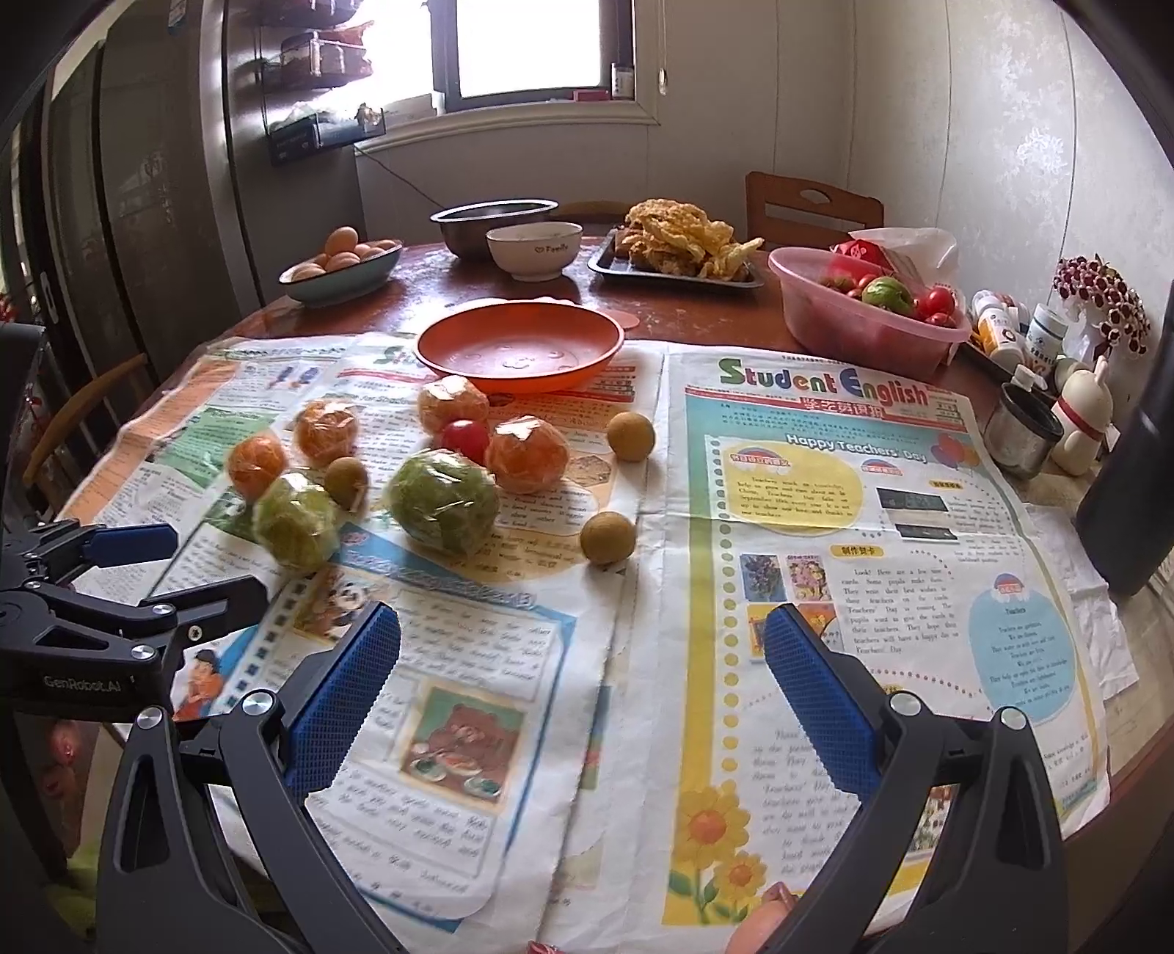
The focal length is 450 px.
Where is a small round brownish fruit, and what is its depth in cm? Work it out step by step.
Position in the image: (609, 534)
Opposite edges: (581, 548), (634, 527)
Size in the image = √((634 − 581)² + (548 − 527)²) = 57 px
True size ≈ 2.4 cm
Depth = focal length × true size ÷ size in the image = 450 × 2.4 ÷ 57 = 18.9 cm
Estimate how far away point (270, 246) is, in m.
0.734
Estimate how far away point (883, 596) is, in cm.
17.3
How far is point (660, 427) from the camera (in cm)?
26.7
